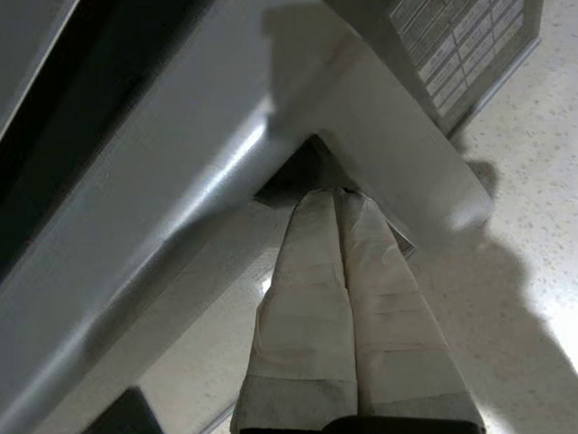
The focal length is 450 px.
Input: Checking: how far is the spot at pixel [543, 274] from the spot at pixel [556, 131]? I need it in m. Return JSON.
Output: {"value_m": 0.096}
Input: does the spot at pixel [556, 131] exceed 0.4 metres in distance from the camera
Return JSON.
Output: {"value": false}
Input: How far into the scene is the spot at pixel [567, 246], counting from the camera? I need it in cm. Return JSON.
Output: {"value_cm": 29.1}
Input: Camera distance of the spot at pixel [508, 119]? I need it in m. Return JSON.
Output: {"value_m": 0.307}
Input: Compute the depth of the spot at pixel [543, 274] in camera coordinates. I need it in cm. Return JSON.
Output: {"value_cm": 29.7}
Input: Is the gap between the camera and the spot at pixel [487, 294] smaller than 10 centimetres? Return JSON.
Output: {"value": false}
